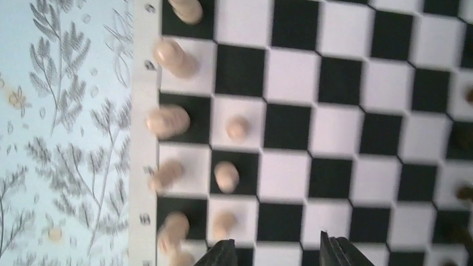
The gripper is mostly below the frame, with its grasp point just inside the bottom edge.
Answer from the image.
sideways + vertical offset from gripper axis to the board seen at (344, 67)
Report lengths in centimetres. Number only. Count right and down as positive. (4.2, -3.7)
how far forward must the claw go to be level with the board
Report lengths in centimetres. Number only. 15.0
